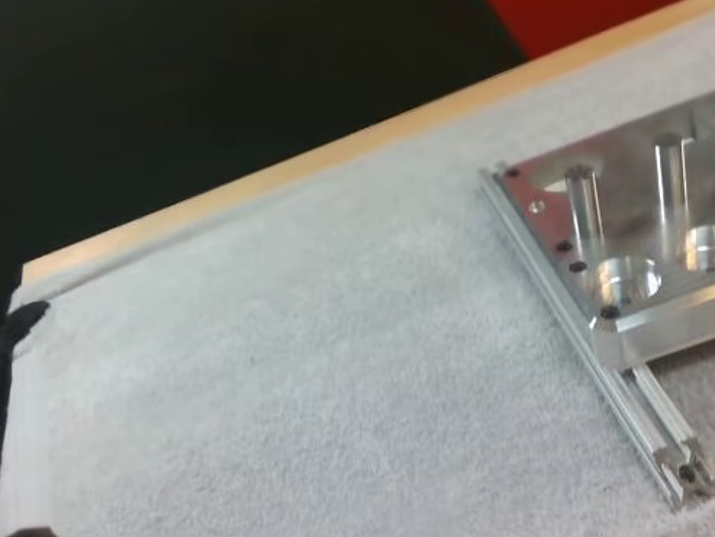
I'd like the distance from the camera to the spot at pixel (667, 157).
0.498 metres
Tell me the distance from the viewpoint to the metal fixture at (693, 251).
0.484 metres
Give the depth of the spot at pixel (225, 23) relative to the camera.
1.020 metres
From the camera's point of view, is the spot at pixel (52, 2) or the spot at pixel (646, 491) farther away?
the spot at pixel (52, 2)
Is the spot at pixel (586, 293) further back in the scene than the spot at pixel (469, 5)? (Y/N)
N
The spot at pixel (477, 3) — depth?
1.087 metres
